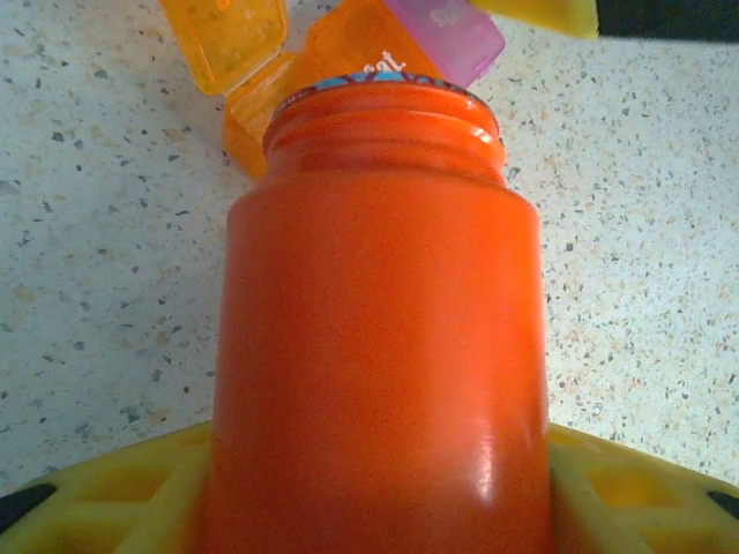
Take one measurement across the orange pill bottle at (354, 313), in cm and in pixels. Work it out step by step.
Physical size ≈ 4.6 cm
Opposite edges: (222, 313), (543, 313)
Size in pixels = 543 - 222 = 321 px
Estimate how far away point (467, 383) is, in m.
0.054
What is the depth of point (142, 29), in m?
0.119
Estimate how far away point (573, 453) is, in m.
0.067
